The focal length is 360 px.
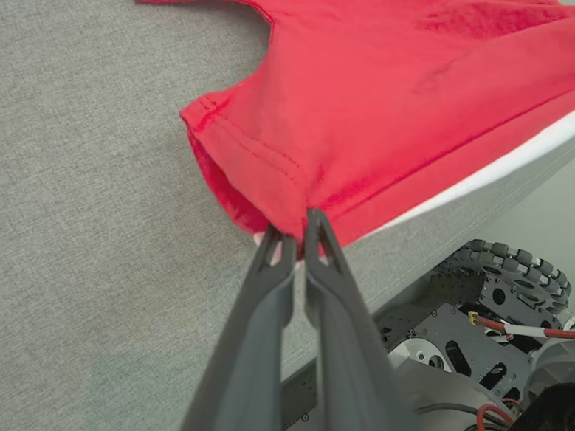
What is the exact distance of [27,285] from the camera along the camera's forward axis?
0.675 feet

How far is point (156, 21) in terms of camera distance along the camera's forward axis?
24.0 centimetres

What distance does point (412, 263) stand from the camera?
291mm

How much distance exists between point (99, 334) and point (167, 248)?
0.063 metres

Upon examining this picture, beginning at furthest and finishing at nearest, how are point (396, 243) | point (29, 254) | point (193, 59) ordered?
point (396, 243) > point (193, 59) > point (29, 254)

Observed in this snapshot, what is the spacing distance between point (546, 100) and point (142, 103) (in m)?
0.264

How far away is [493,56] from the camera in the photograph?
0.222 metres

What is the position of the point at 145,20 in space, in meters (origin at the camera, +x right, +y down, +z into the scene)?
(-0.096, -0.133, 0.238)

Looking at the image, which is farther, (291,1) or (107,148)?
(291,1)

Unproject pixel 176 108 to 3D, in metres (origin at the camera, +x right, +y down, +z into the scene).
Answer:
(-0.073, -0.071, 0.237)

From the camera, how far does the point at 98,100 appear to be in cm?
22.4

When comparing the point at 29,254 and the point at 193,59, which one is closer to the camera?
the point at 29,254

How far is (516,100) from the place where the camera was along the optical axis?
21.5 centimetres

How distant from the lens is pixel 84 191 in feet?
0.713

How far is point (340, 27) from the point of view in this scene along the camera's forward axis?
0.807 feet

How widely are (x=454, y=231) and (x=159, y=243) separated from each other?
235mm

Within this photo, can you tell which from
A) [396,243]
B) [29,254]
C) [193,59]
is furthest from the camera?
[396,243]

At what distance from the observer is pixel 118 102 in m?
0.227

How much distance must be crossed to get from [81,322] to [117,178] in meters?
0.088

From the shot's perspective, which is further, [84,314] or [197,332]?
[197,332]

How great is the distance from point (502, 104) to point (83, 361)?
0.290 metres

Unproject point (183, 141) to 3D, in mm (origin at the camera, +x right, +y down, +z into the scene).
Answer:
(-68, -49, 236)
